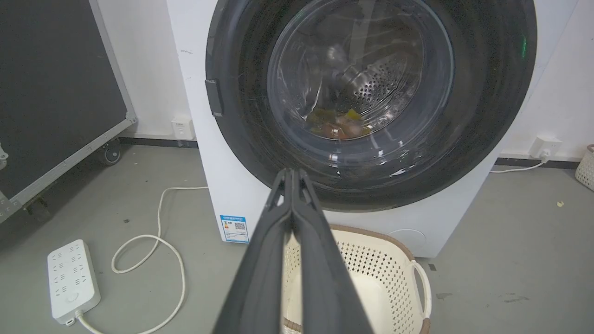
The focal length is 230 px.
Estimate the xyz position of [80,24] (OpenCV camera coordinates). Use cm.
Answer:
(-76.9, -49.5, 76.6)

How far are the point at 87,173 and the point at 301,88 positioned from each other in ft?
3.698

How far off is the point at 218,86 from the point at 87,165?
1.103 metres

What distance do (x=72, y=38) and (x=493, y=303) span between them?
5.005 feet

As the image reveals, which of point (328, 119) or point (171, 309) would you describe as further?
point (171, 309)

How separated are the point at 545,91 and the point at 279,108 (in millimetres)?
1122

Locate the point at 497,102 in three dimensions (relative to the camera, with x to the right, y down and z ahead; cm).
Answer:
(31.2, -9.1, 33.5)

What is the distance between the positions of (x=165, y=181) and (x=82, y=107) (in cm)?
40.4

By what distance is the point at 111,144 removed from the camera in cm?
102.8

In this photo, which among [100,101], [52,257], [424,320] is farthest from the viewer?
[100,101]

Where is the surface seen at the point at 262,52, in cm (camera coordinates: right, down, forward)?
(-5.3, -18.0, 36.9)

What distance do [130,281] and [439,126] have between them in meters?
0.821

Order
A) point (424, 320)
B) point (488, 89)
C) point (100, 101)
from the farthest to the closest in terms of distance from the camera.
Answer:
point (100, 101)
point (424, 320)
point (488, 89)

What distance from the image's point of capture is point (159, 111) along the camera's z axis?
1076 mm

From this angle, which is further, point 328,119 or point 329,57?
point 328,119

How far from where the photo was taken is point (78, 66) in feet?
2.563

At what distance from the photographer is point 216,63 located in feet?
1.179

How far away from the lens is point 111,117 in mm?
957

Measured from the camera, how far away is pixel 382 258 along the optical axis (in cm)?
56.2

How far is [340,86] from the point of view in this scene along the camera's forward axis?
0.429 meters

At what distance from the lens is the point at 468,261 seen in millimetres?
650

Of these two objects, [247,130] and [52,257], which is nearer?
[247,130]

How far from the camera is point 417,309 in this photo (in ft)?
1.379
